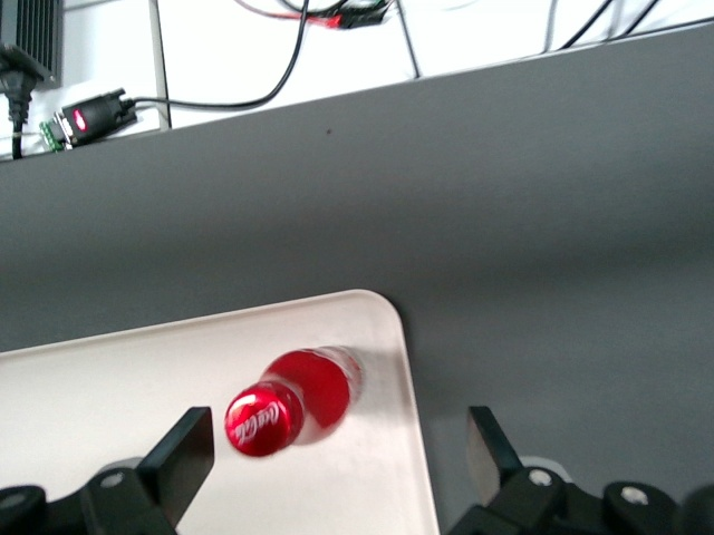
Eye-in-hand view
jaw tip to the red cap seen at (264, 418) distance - 3cm.
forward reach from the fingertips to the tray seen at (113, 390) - 18cm.
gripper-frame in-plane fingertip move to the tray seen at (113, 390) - 19cm to the left; 7cm down.
